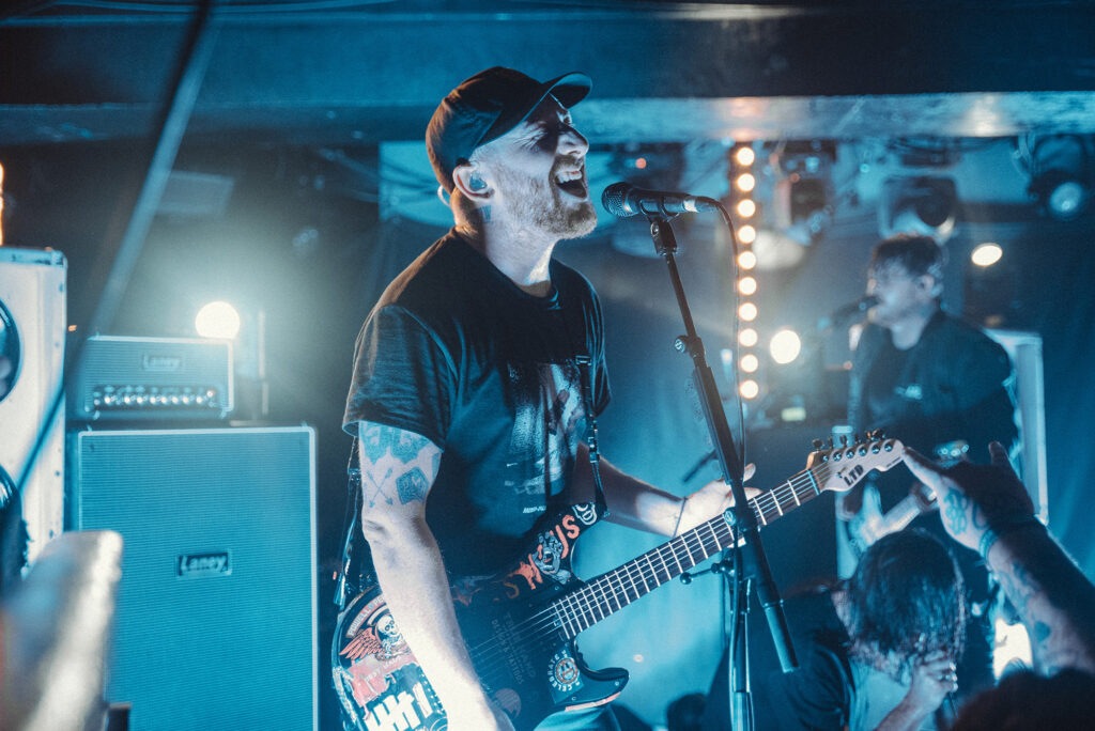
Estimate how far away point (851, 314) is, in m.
3.357
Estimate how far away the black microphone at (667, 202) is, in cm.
189.3
